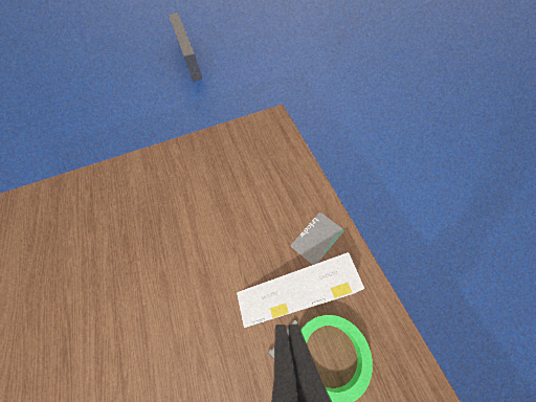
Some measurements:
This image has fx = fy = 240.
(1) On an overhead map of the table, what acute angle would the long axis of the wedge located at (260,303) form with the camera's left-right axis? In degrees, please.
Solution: 16
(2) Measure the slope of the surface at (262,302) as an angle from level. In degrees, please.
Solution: 17
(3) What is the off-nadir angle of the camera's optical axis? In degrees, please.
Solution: 28
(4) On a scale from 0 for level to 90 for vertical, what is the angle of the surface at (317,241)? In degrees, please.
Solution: 0
